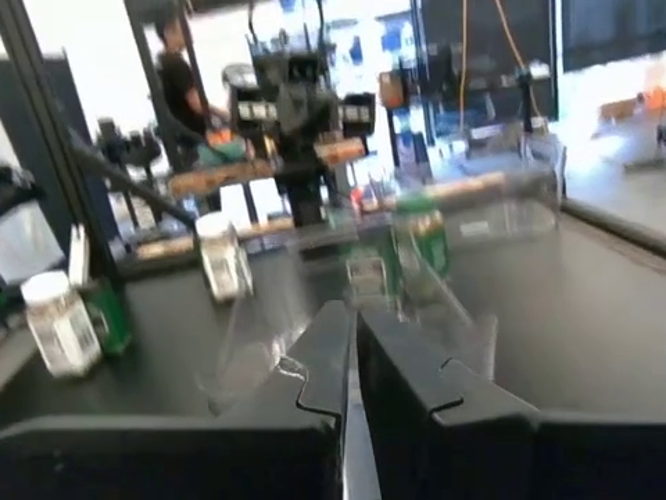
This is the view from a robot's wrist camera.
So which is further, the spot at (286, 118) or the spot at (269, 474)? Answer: the spot at (286, 118)
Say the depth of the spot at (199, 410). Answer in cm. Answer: 34.3 centimetres
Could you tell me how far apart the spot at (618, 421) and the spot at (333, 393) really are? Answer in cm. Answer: 3.6 centimetres
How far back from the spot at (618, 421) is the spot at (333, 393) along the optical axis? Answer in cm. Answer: 2.8 centimetres
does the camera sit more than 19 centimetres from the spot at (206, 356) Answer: yes
